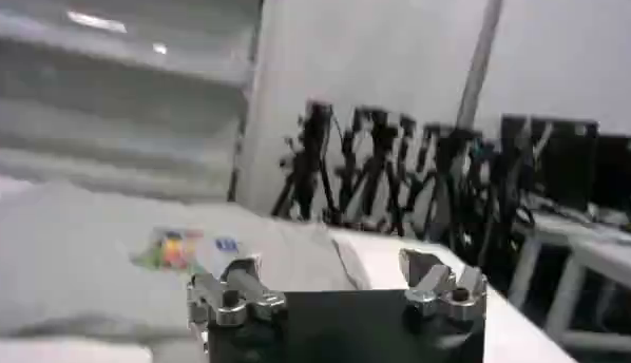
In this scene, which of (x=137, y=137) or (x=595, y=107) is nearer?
(x=137, y=137)

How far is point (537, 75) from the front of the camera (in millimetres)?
1849

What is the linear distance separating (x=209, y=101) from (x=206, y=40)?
0.223 m

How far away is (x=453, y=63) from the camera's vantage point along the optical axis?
1770 millimetres

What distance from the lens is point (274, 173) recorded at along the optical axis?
1.673 m

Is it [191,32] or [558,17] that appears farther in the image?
[558,17]

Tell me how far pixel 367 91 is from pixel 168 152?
1020 mm

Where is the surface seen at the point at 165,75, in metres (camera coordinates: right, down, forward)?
(-0.565, -0.397, 1.331)

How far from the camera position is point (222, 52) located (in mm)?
1321

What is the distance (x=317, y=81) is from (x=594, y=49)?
60.93 inches

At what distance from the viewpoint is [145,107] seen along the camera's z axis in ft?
4.421

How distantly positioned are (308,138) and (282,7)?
0.722 m

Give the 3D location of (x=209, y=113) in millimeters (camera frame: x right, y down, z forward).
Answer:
(-417, -267, 1392)

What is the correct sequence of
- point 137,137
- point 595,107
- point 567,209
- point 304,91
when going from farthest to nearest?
point 595,107, point 304,91, point 567,209, point 137,137

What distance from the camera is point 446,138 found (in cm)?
136.2

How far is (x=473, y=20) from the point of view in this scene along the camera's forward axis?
1726 mm

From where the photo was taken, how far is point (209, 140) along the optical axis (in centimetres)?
125.1

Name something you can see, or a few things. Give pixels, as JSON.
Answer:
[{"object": "T-shirt", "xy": [80, 250]}]
